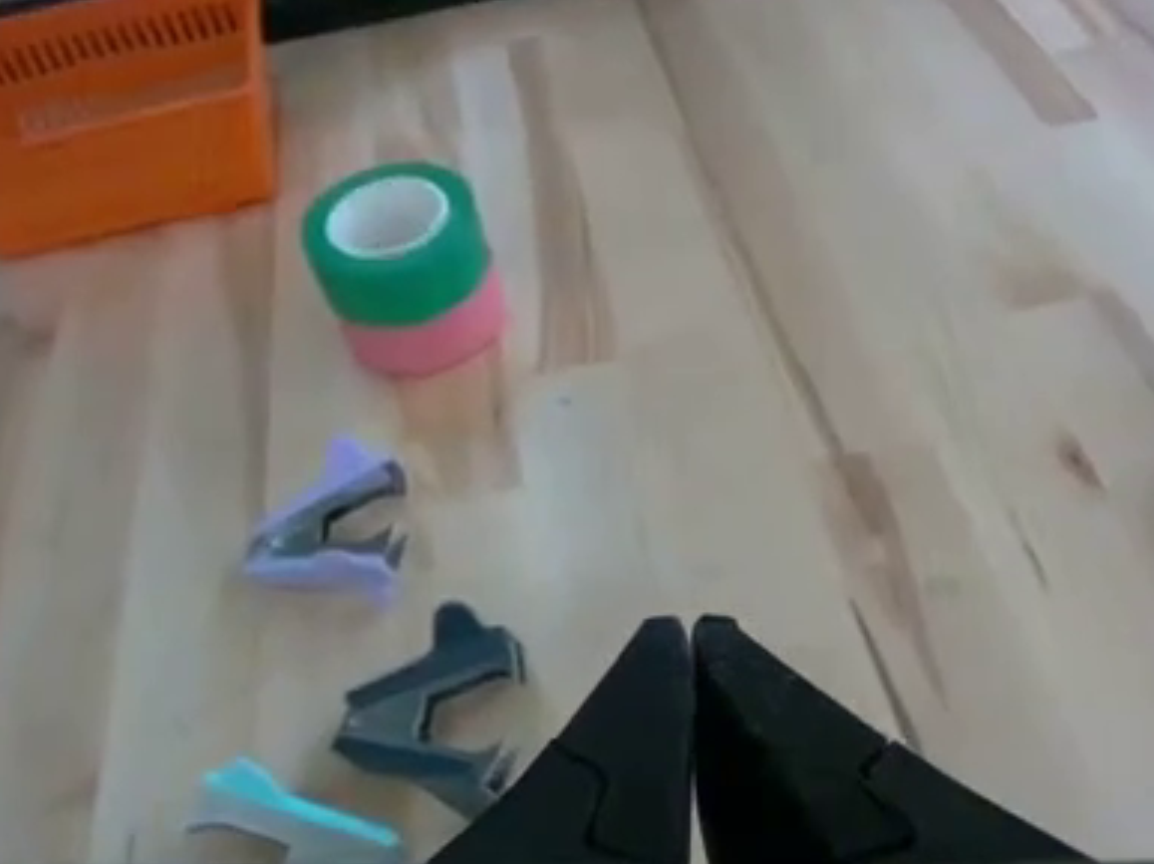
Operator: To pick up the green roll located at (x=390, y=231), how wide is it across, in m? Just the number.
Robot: 0.058
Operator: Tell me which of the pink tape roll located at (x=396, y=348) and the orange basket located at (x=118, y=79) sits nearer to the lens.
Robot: pink tape roll
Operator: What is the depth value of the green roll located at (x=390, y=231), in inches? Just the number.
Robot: 13.4
